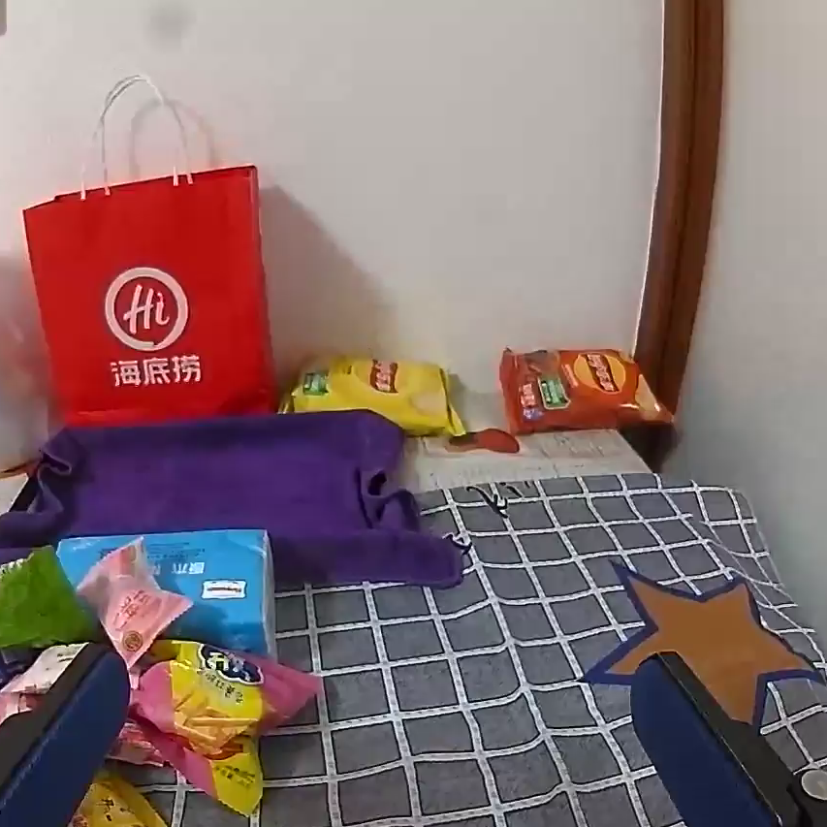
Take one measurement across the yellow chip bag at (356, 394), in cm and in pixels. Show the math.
True size ≈ 16.7 cm
Edge pixels: (292, 390), (450, 400)
Apparent size = sqrt((450 - 292)^2 + (400 - 390)^2) = 158 px
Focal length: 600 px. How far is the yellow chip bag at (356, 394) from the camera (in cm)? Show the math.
Depth = focal length * true size / apparent size = 600 * 16.7 / 158 = 63.4 cm
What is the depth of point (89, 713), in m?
0.087
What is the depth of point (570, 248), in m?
0.647
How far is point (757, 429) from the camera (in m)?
0.542
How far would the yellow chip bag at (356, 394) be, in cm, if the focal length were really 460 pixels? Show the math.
Depth = focal length * true size / apparent size = 460 * 16.7 / 158 = 48.6 cm
